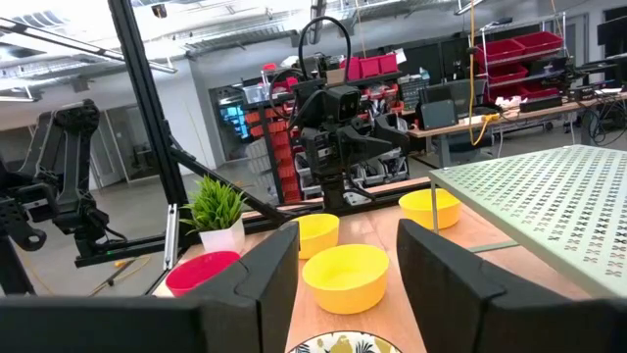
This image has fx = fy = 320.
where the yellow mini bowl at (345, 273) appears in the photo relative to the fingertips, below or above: Below.
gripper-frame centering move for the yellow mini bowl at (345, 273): Right 1 inch and down 9 inches.
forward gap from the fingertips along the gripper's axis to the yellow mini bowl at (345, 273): 12 inches.
